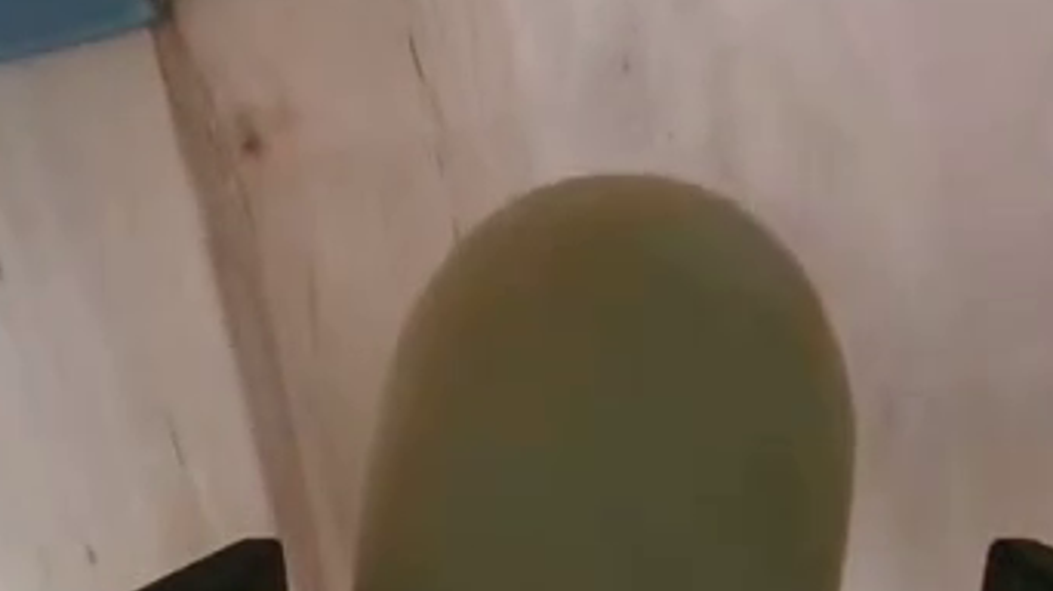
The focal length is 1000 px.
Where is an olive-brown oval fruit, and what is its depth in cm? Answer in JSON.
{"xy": [611, 469], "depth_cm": 9.7}
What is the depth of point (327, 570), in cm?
13.7
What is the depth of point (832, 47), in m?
0.125
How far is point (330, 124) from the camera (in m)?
0.130
